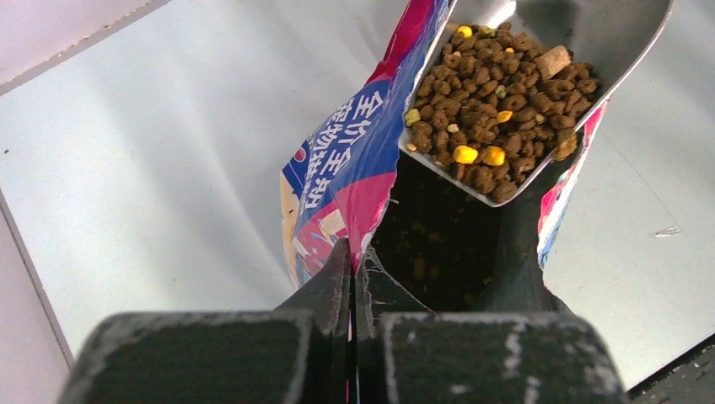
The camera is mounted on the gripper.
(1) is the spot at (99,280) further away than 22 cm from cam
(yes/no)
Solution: yes
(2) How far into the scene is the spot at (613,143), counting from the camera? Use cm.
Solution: approximately 43.0 cm
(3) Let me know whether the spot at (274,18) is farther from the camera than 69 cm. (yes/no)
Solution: no
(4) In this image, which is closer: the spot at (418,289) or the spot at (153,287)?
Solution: the spot at (418,289)
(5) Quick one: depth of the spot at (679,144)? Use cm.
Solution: approximately 42.7 cm
